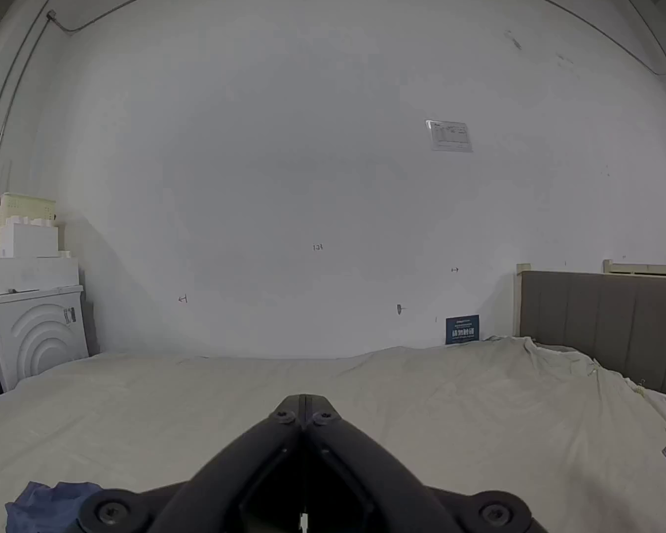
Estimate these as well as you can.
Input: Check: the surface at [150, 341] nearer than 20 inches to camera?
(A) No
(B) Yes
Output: A
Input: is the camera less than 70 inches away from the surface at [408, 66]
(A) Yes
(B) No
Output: A
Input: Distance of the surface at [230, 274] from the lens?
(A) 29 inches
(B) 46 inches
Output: B
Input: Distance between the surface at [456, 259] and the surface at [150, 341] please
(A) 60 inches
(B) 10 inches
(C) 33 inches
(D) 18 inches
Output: A
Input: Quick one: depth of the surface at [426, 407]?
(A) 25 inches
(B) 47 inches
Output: A
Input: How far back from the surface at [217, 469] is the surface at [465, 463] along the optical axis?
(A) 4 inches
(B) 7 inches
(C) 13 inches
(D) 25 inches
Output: C
